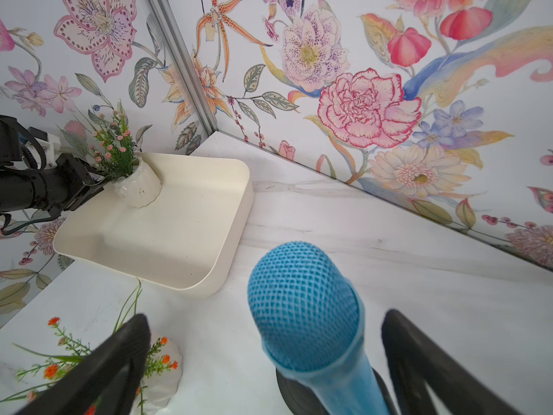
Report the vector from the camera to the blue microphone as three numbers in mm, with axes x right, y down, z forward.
[16, 37, 87]

